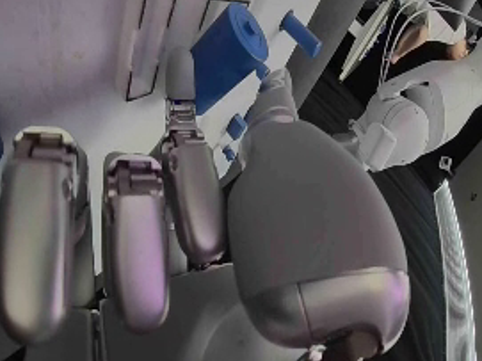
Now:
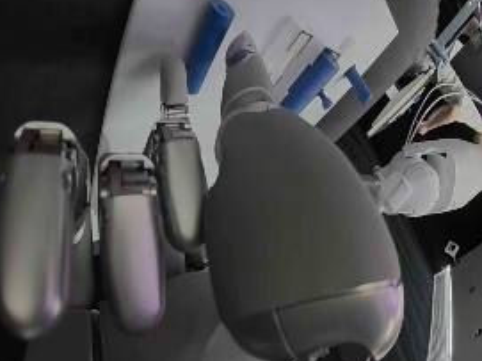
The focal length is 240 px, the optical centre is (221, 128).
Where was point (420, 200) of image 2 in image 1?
[408, 145]
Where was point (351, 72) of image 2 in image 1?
[287, 20]
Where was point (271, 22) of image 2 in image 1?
out of view
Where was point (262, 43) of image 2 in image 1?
[104, 34]
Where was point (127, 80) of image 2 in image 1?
out of view
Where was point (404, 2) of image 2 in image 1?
out of view
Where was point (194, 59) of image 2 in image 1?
out of view
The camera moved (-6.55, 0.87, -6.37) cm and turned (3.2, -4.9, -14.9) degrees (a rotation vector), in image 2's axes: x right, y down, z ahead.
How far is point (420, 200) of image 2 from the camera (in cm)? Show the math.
Same point in image 1: (408, 145)
Lens distortion: too large to triangulate
Depth by eye ≈ 31.8 cm
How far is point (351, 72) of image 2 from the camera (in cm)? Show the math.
Same point in image 1: (287, 20)
Lens distortion: too large to triangulate
Depth by eye ≈ 27.7 cm
